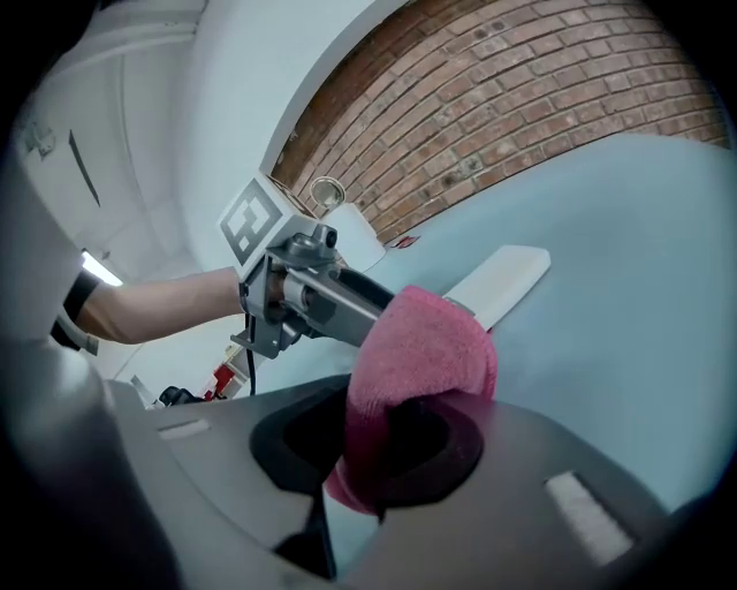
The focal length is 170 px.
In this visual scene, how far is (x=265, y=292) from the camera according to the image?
11.9 cm

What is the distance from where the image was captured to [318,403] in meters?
0.07

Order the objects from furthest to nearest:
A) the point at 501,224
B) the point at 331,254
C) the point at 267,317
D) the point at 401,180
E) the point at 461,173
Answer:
the point at 401,180
the point at 461,173
the point at 501,224
the point at 331,254
the point at 267,317

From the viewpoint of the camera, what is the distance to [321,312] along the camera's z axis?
4.90 inches

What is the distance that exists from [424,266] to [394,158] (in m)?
0.48

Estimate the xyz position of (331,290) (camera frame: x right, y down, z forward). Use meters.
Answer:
(-0.029, -0.001, 0.119)

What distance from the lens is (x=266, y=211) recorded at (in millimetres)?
111

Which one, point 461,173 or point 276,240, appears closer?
point 276,240

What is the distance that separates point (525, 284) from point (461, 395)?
110 millimetres

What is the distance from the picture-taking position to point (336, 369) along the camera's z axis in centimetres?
22.2

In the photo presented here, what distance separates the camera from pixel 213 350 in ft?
7.57

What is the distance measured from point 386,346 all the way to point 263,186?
147 millimetres

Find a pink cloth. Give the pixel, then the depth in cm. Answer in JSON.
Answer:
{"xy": [422, 347], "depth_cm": 8.6}

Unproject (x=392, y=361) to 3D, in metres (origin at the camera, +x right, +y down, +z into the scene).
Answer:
(0.010, 0.036, 0.085)

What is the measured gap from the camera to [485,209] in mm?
330

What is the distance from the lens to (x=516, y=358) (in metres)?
0.09

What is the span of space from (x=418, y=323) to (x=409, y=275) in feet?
0.76

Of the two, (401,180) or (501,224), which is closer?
(501,224)
